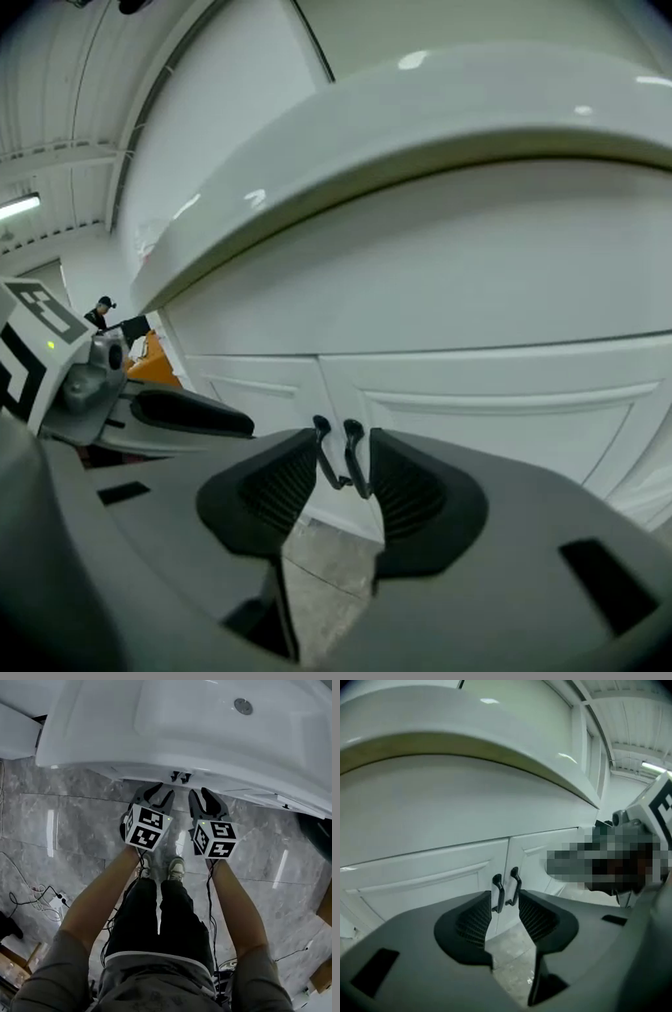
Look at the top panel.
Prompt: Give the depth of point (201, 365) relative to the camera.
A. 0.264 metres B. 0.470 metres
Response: A. 0.264 metres

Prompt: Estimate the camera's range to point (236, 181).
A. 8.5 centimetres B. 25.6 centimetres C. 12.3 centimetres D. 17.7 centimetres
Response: A. 8.5 centimetres

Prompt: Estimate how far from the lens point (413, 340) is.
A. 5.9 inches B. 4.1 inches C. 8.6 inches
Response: B. 4.1 inches

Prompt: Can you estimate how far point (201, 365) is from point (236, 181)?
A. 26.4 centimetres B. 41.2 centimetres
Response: A. 26.4 centimetres

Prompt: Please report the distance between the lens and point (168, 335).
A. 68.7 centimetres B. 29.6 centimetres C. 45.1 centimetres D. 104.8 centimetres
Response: B. 29.6 centimetres

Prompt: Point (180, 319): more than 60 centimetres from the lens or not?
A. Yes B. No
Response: B. No

